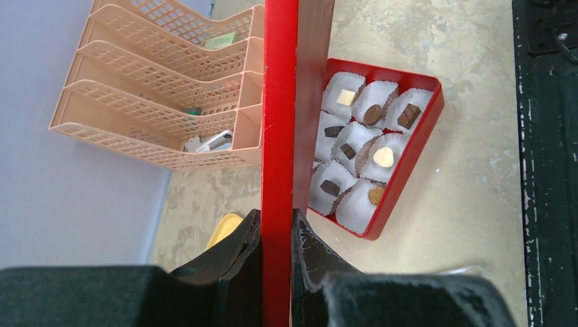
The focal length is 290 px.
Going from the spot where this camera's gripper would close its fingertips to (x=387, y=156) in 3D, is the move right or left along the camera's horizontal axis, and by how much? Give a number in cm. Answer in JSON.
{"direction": "right", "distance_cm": 15.2}

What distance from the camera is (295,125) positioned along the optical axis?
105 millimetres

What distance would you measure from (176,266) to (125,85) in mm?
403

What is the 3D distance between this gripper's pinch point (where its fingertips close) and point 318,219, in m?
0.359

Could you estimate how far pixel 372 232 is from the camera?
0.405 metres

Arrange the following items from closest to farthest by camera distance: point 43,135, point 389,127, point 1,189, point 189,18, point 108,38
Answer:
point 389,127 < point 1,189 < point 43,135 < point 108,38 < point 189,18

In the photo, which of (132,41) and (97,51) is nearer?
(97,51)

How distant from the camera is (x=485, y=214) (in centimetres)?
38.1

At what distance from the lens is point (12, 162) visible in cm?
50.1

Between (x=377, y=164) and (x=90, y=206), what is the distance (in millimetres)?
579

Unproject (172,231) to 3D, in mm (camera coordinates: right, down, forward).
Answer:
(-277, 151, 671)

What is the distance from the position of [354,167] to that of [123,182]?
0.521 meters

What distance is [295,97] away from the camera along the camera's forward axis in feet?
0.334

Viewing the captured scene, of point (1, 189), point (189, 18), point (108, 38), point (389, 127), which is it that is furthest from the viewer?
point (189, 18)

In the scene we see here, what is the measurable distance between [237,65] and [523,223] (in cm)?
61.4

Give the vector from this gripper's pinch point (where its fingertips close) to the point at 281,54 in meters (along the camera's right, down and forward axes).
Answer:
(0.004, -0.063, -0.049)

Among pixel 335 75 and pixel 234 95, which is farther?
pixel 234 95

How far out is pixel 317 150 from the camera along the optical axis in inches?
20.58

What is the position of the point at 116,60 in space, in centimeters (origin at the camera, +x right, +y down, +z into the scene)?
(-34.7, -20.7, 56.7)

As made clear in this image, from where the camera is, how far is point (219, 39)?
27.37 inches

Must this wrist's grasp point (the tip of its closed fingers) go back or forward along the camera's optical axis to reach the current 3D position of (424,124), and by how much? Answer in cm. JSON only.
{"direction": "forward", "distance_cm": 26.2}

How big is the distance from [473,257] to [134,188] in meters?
0.683

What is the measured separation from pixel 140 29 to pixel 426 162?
0.609m

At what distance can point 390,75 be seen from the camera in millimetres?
462

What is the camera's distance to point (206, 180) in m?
0.663

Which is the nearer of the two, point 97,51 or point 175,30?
point 97,51

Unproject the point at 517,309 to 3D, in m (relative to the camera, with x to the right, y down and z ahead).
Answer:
(0.262, 0.168, 0.339)
